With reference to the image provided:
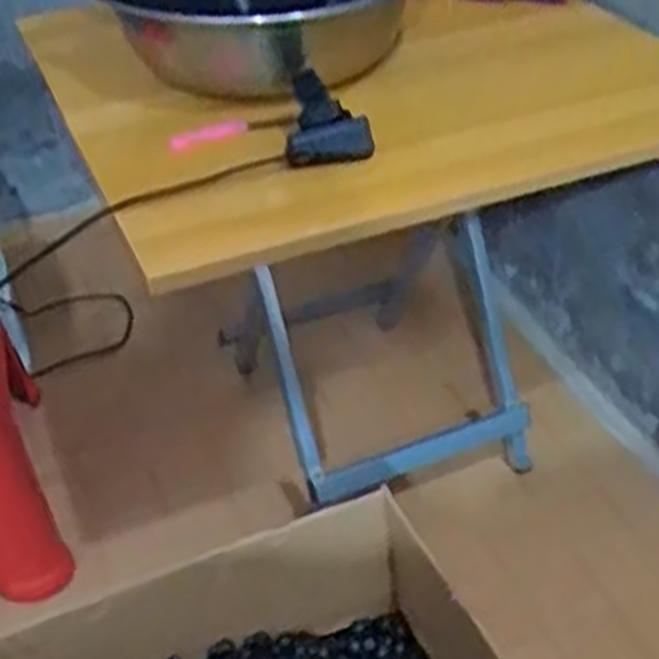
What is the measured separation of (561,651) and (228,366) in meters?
0.68

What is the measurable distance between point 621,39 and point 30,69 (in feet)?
3.37

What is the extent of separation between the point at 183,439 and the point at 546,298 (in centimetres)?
58.4

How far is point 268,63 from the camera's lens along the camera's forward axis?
939mm

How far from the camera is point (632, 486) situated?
3.903 ft

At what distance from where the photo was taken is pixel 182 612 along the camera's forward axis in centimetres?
84.0

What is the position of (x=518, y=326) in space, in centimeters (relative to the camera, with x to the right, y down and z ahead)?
(28.3, -0.4, 145.5)

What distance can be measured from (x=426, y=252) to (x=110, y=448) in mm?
553

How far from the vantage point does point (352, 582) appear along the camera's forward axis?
89.4 centimetres

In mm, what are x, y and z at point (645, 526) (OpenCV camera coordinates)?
(367, 229, 1118)

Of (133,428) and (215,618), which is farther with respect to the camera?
(133,428)

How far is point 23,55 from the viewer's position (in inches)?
61.37

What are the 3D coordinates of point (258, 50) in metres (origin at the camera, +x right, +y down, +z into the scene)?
(-0.068, -0.267, 0.939)

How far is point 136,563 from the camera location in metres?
1.13

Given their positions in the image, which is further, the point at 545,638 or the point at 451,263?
the point at 451,263

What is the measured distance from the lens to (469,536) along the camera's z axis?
1.14m

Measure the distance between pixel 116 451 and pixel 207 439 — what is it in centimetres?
13.5

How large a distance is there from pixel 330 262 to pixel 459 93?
425 mm

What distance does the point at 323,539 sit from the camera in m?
0.87

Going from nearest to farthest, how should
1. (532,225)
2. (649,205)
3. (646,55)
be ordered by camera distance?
(646,55)
(649,205)
(532,225)

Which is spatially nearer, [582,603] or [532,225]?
[582,603]

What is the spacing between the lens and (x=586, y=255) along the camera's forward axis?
131.6cm

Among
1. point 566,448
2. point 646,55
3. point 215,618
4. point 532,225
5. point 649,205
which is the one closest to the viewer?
point 215,618
